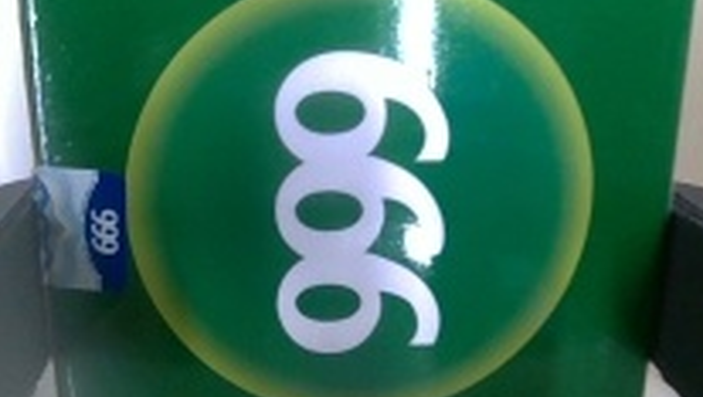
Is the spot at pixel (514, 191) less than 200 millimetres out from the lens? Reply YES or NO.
YES
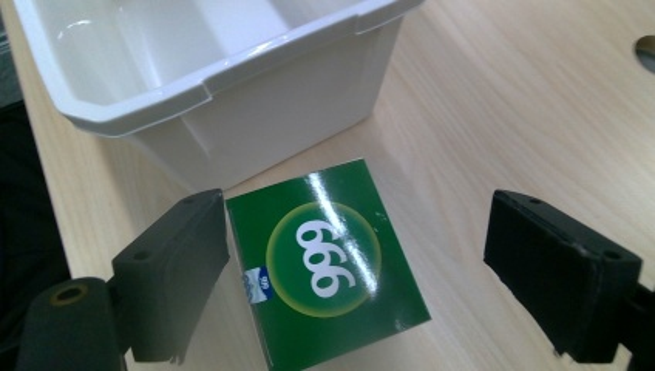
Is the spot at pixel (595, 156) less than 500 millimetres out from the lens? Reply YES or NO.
YES
